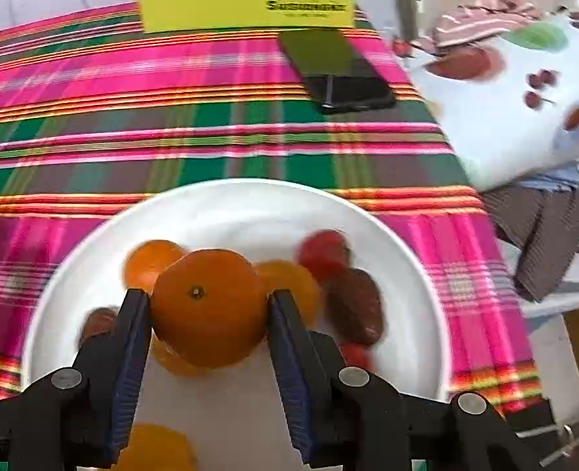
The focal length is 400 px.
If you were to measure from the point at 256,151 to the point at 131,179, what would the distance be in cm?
9.3

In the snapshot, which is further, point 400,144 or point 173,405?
point 400,144

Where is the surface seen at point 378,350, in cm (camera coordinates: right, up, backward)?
(4.4, -5.5, -18.6)

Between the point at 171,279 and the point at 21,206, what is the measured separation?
212mm

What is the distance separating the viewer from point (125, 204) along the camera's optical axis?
252mm

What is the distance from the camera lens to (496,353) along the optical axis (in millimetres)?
190

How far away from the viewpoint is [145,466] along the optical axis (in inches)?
4.93

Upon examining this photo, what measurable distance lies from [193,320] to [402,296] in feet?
0.391

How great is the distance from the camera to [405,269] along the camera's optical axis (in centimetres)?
19.5

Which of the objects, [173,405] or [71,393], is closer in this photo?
[71,393]

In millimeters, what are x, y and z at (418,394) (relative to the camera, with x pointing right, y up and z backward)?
(60, -70, -164)

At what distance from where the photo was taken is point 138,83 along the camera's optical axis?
358 mm

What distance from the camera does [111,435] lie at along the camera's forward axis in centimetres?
6.6

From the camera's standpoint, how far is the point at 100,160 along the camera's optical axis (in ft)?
0.922

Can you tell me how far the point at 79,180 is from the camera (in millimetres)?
267

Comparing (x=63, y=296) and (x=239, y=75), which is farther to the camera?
(x=239, y=75)

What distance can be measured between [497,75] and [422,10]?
0.262 m
